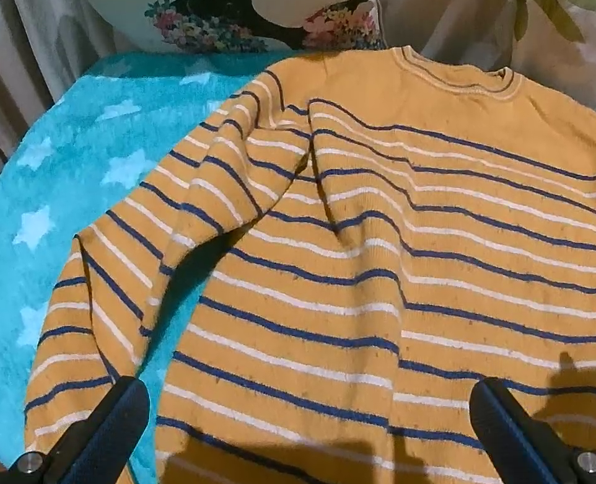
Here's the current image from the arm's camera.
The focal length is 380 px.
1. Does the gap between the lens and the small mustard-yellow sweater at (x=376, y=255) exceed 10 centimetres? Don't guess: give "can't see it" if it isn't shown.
yes
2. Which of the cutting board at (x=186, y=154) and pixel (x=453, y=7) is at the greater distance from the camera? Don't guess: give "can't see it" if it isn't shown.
can't see it
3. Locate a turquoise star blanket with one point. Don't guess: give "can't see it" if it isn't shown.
(x=4, y=237)
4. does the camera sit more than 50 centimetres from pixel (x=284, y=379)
no
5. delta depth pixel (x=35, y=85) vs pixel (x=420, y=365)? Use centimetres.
30.1 centimetres
